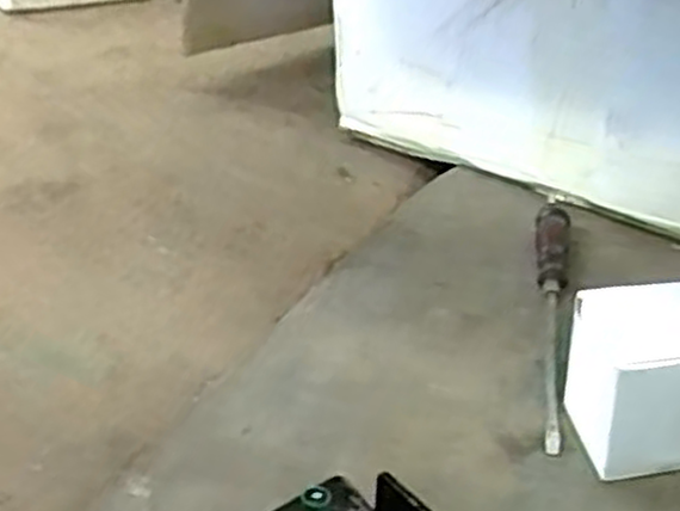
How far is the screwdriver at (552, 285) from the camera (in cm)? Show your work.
Edges: (552, 204), (552, 456)
True size parallel to the image plane ~ 16.6 cm
Size in pixels = 456 - 204 = 252 px
Focal length ~ 930 px
Depth = focal length * true size / size in pixels = 930 * 16.6 / 252 = 61.3 cm
